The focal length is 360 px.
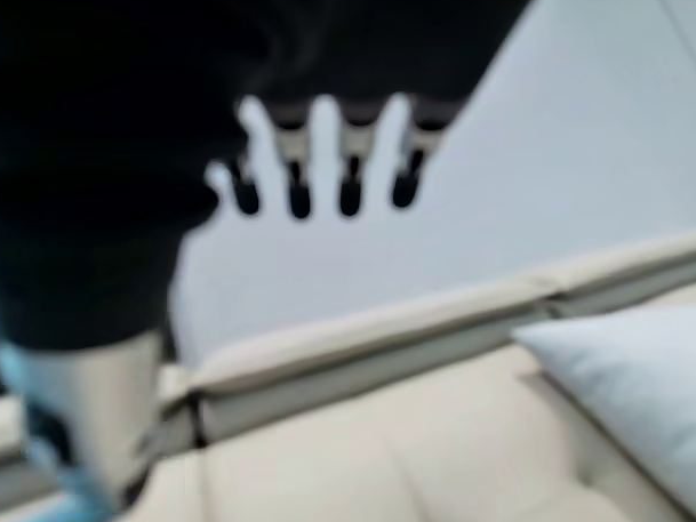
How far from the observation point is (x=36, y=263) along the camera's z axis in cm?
8.4

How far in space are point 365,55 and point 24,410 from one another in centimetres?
15.8

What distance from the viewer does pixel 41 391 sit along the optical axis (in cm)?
11.3

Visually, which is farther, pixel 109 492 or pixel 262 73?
pixel 109 492

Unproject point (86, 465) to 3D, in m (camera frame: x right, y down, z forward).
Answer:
(-0.106, 0.083, 0.138)

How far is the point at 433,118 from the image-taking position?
0.308 ft

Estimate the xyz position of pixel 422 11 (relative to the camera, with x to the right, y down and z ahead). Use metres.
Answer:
(0.013, -0.045, 0.068)

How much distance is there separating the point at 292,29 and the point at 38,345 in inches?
4.34

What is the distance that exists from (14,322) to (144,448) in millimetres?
86

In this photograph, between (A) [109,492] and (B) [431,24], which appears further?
(A) [109,492]

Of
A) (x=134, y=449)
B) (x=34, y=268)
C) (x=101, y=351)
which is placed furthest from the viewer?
(x=134, y=449)

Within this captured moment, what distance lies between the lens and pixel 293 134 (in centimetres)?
11.1

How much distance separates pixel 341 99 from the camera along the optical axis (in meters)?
0.084

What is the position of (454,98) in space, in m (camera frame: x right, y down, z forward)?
(0.024, -0.037, 0.085)

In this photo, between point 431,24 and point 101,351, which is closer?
point 431,24

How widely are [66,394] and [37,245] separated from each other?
0.065m

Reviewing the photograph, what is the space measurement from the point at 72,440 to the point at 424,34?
17.2cm

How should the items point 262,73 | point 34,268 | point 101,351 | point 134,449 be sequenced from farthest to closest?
1. point 134,449
2. point 101,351
3. point 34,268
4. point 262,73

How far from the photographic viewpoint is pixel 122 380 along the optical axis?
12.1cm

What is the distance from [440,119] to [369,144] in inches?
1.35

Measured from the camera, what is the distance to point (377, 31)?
70mm

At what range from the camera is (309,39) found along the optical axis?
68mm

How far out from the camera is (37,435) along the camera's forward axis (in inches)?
4.99
